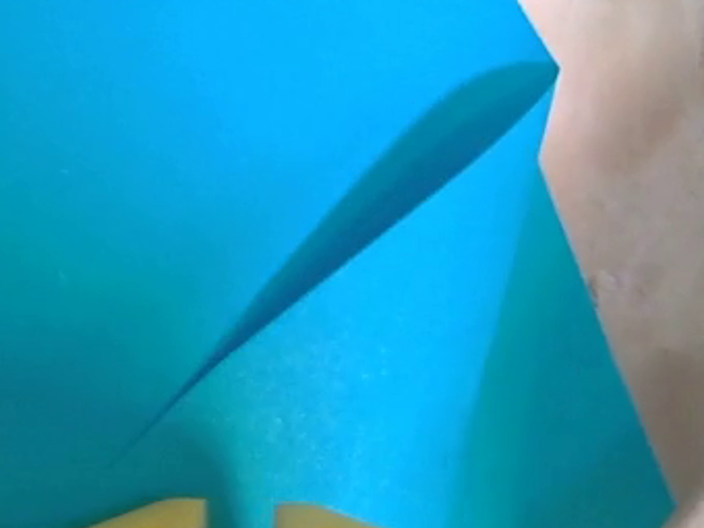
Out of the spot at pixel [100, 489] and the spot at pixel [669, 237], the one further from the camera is the spot at pixel [669, 237].
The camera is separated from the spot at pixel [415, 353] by 4.7 in.
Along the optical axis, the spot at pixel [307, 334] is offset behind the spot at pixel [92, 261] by 0.9 in.
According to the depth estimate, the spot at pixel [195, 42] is 3.4 in from the camera.
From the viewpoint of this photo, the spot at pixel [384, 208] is 4.4 in away.
